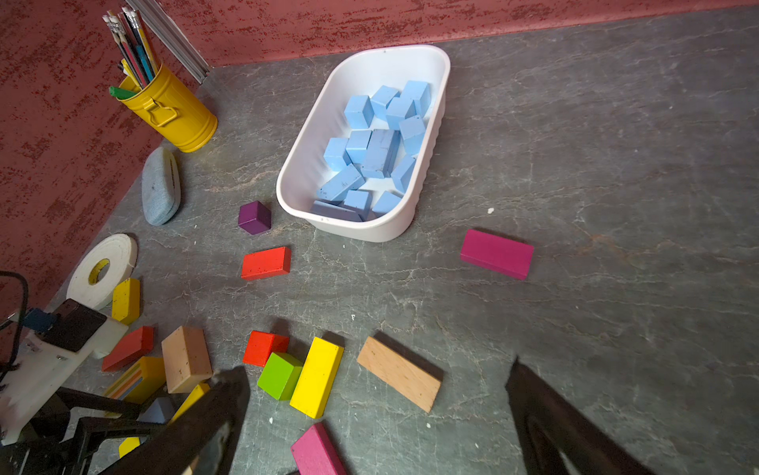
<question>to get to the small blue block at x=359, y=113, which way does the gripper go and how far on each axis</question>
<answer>Left: 24 mm; up: 61 mm; forward: 338 mm.</answer>
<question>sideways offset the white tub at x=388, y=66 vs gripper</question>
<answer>Right: 16 mm.</answer>
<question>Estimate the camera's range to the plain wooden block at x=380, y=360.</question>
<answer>244 mm.</answer>
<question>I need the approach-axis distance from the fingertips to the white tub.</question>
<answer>361 mm.</answer>
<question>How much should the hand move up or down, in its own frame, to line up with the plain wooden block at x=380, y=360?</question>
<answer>Down: 119 mm.</answer>
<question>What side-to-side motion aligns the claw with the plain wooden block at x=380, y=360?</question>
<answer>Right: 4 mm.</answer>
